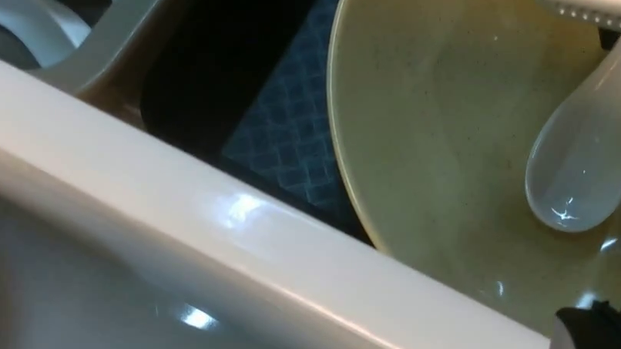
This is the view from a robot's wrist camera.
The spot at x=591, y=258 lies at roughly 11.5 inches from the camera.
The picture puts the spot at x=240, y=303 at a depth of 8.4 inches.
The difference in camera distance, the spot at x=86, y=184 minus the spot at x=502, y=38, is -5.0 inches.
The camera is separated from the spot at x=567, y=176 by 11.5 inches.
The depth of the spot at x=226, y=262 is 6.6 inches.
